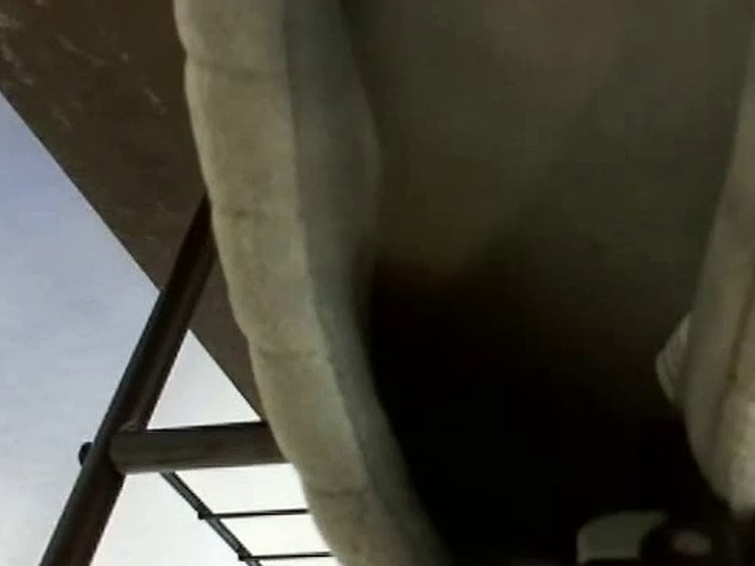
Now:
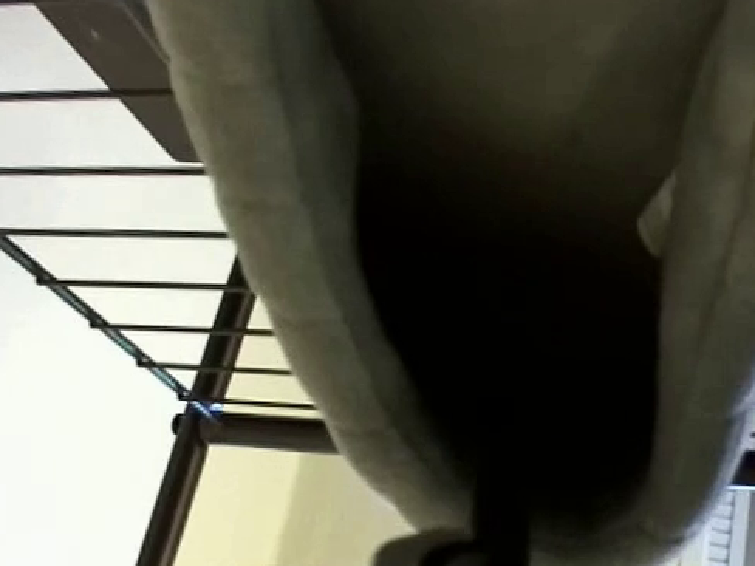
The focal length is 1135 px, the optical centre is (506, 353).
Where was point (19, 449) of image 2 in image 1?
out of view
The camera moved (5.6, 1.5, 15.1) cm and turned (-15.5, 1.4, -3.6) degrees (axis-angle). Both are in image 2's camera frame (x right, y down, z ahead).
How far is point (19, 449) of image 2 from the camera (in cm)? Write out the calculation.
Match in image 1: out of view, so can't triangulate
Depth by eye ≈ 85.5 cm
